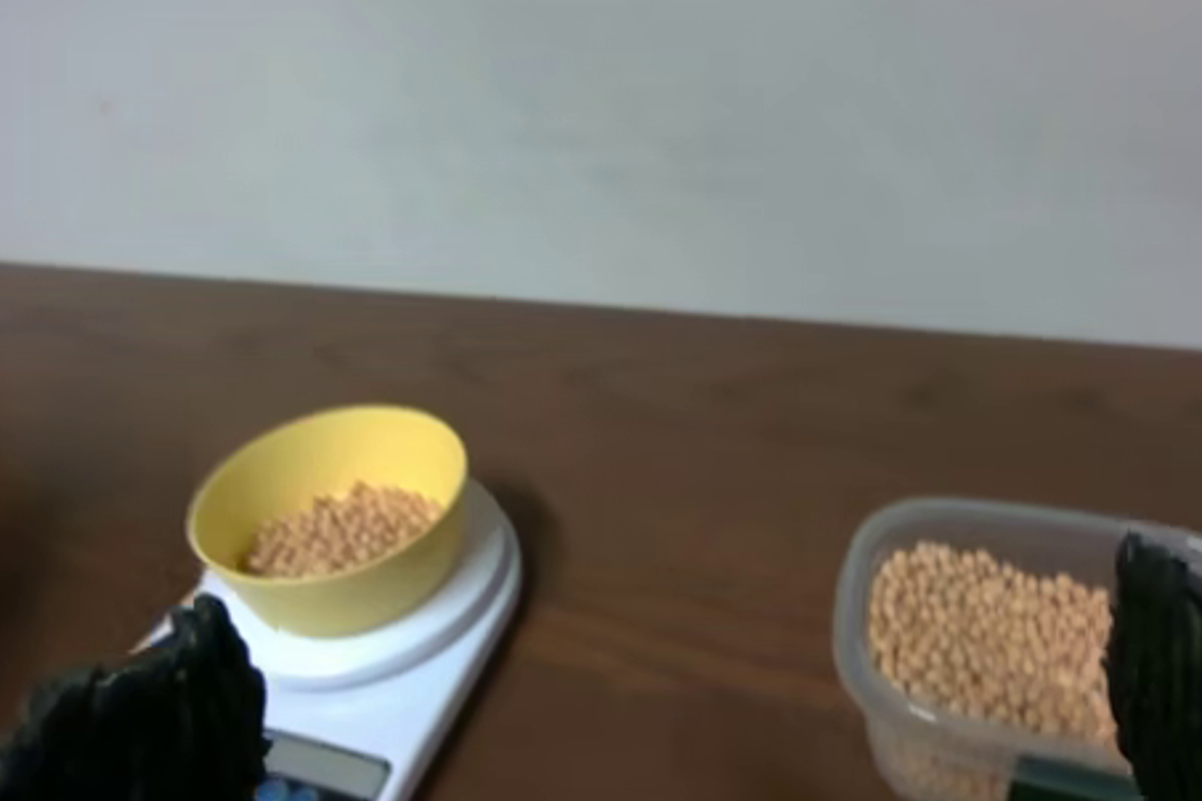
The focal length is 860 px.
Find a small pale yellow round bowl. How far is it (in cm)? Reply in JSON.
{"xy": [380, 444], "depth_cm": 42.2}
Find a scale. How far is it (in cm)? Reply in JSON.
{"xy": [370, 690], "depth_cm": 35.1}
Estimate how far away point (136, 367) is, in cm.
66.3
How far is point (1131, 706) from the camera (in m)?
0.09
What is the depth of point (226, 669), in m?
0.09
